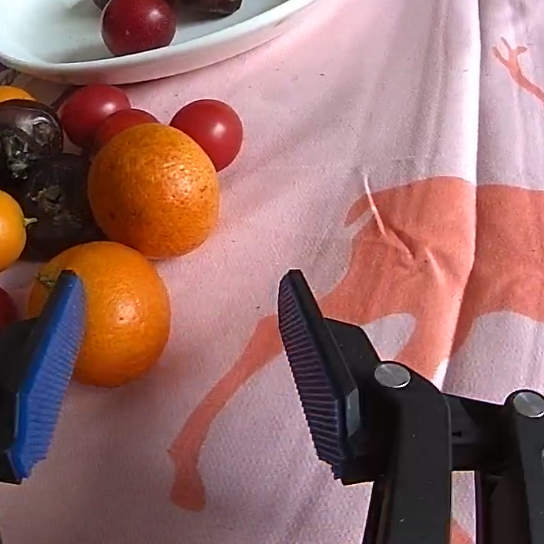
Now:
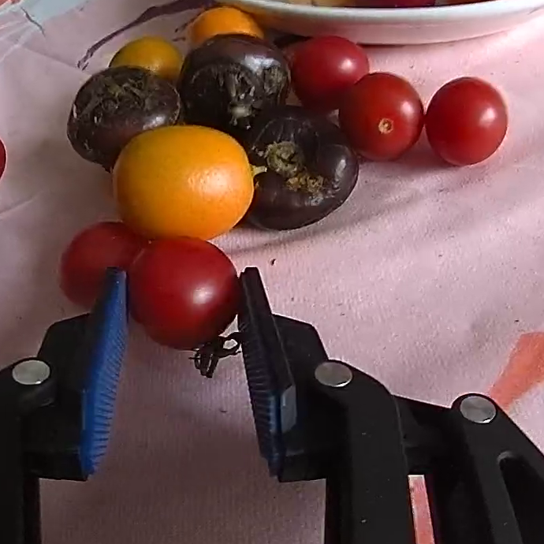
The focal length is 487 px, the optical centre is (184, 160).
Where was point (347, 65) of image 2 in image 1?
[107, 107]
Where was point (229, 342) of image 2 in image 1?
hidden
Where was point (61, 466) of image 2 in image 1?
on the gripper
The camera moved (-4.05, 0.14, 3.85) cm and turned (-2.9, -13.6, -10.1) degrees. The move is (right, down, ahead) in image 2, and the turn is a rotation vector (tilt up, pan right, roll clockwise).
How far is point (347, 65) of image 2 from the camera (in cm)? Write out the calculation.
Match in image 1: (107, 107)
Lens distortion: too large to triangulate
Estimated depth ≈ 17.6 cm
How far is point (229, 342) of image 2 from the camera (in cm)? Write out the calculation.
Match in image 1: hidden, so can't triangulate
Estimated depth ≈ 12.4 cm
